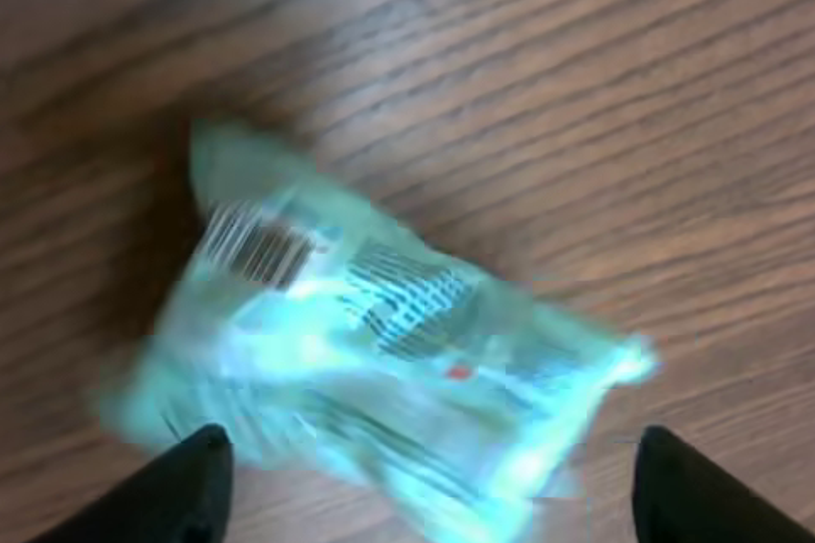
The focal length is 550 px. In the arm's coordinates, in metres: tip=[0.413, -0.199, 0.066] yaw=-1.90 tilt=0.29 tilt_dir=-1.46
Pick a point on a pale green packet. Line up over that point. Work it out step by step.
Pale green packet: pixel (384, 371)
Spot straight below the gripper: (381, 353)
Error right in the image ≈ 0.001 m
Error up in the image ≈ -0.005 m
Image right, in the arm's axes = (cos(yaw), sin(yaw)) = (cos(-1.90), sin(-1.90)) = (-0.323, -0.946)
Image up, in the arm's axes = (-sin(yaw), cos(yaw)) = (0.946, -0.323)
Move = error right · image right + error up · image up = 0.001 · (-0.323, -0.946) + (-0.005) · (0.946, -0.323) = (-0.005, 0.001) m
Target = tip + move = (0.413, -0.199) + (-0.005, 0.001) = (0.408, -0.198) m
Distance to move = √((-0.005)² + 0.001²) = 0.005 m
Already lined up (within 0.02 m)? 0.005 < 0.02, so yes
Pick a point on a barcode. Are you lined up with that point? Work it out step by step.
Barcode: pixel (252, 244)
Spot straight below the gripper: (381, 353)
Error right in the image ≈ -0.026 m
Error up in the image ≈ 0.028 m
Image right, in the arm's axes = (cos(yaw), sin(yaw)) = (cos(-1.90), sin(-1.90)) = (-0.323, -0.946)
Image up, in the arm's axes = (-sin(yaw), cos(yaw)) = (0.946, -0.323)
Move = error right · image right + error up · image up = -0.026 · (-0.323, -0.946) + 0.028 · (0.946, -0.323) = (0.035, 0.016) m
Target = tip + move = (0.413, -0.199) + (0.035, 0.016) = (0.448, -0.183) m
Distance to move = √(0.035² + 0.016²) = 0.038 m
Lined up (within 0.02 m)? 0.038 ≥ 0.02, so no
